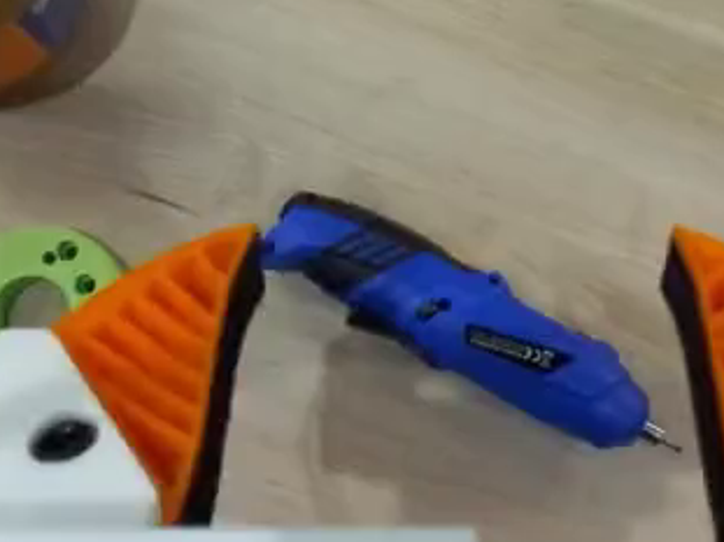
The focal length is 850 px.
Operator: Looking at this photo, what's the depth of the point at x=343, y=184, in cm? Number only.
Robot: 44.8
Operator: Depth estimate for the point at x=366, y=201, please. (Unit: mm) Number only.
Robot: 447
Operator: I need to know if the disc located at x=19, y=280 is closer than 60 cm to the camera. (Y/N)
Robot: Y
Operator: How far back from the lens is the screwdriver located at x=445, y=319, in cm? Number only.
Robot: 39.7
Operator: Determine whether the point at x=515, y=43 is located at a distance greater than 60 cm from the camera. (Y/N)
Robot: N
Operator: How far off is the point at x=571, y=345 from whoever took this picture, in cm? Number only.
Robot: 39.7
